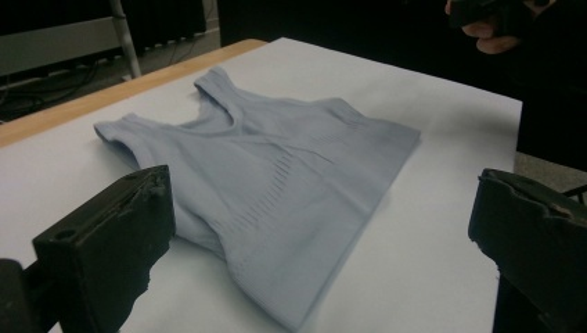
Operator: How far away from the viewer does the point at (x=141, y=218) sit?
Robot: 72 mm
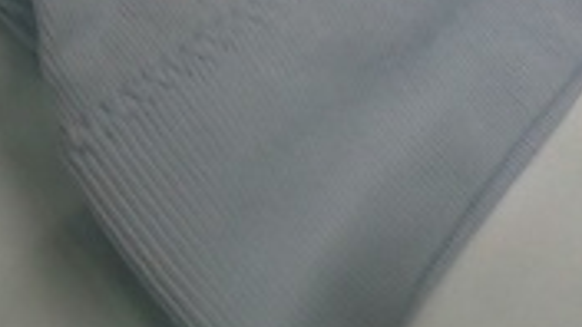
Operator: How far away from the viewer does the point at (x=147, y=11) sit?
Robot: 112 mm
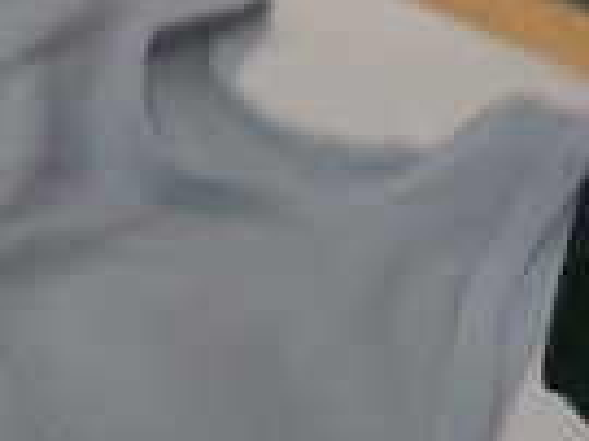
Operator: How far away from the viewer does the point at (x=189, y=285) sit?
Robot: 295 mm
